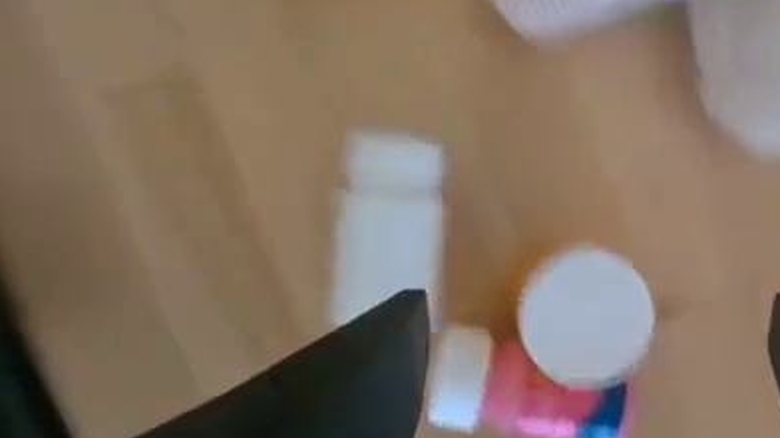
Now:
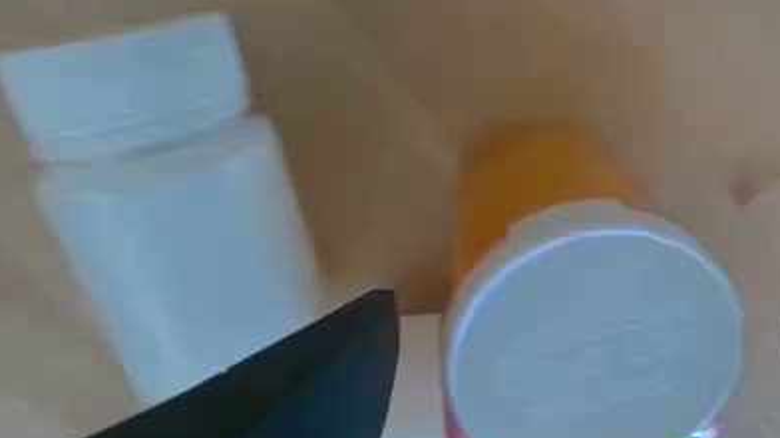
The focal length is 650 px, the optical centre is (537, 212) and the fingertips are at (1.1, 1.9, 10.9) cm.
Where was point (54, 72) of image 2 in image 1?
[380, 145]
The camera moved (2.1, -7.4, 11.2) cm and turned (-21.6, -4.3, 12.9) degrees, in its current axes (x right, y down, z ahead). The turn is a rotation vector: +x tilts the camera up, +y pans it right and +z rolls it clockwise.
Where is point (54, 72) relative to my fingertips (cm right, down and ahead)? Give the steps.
Same point in image 1: (380, 145)
Lens distortion: small
With the camera's turn undone = (380, 145) rotated by (21.6, 4.3, -12.9) degrees = (376, -83)
Disparity in x = 376 - 54 = 322 px
Pixels from centre = 376 - 537 = -161 px
Depth = (focal length × move right - pixels from centre × move ahead) / disparity = (650 × 2.1 - (-161) × 11.2) / 322 = (1365 - (-1803.2)) / 322 = 3168.2 / 322 = 9.8 cm
Right of the camera = (x - centre x) × depth / focal length = (54 - 537) × 9.8 / 650 = -7.3 cm
Down from the camera = (y - centre y) × depth / focal length = (72 - 212) × 9.8 / 650 = -2.1 cm
From the fingertips = (right, down, depth) - fingertips = (-7.3, -2.1, 9.8) - (1.1, 1.9, 10.9) = (-8.4, -4.0, -1.1) cm
Between the fingers? no
